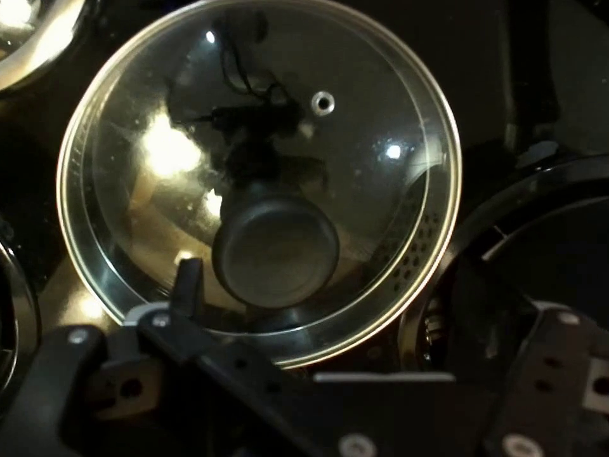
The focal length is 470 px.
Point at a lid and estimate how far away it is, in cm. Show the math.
Location: (259, 150)
Edge pixels: (72, 119), (453, 222)
Span in pixels = √((453 - 72)² + (222 - 119)²) = 395 px
Physical span ≈ 19.9 cm
Distance = focal length · physical span / span in pixels = 470 · 19.9 / 395 = 23.7 cm
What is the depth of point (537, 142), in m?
0.269
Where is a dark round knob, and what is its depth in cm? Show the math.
Location: (276, 249)
Edge pixels: (213, 251), (338, 251)
Span in pixels = 338 - 213 = 125 px
Physical span ≈ 5.0 cm
Distance = focal length · physical span / span in pixels = 470 · 5.0 / 125 = 18.8 cm
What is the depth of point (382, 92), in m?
0.233
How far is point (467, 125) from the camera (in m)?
0.262
